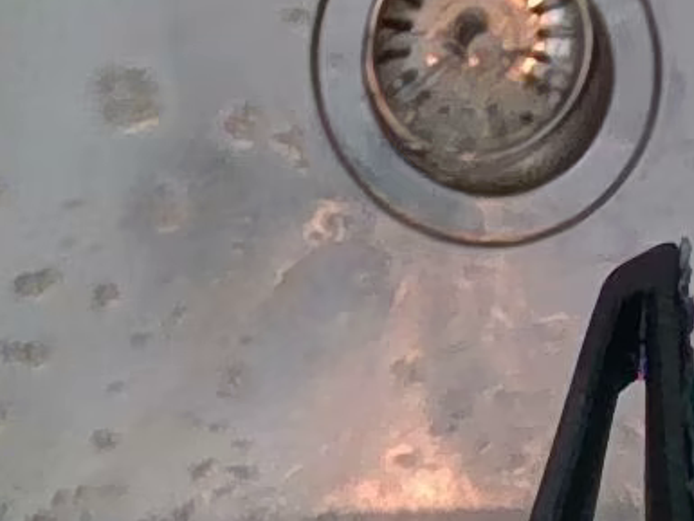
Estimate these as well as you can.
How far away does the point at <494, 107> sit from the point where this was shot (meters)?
0.415 m
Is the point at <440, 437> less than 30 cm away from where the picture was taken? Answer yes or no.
No
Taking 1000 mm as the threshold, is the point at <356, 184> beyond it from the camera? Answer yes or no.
No
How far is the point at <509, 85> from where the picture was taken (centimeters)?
41.4 cm
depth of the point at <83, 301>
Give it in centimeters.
39.7 cm
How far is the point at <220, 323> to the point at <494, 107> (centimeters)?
11.9 cm
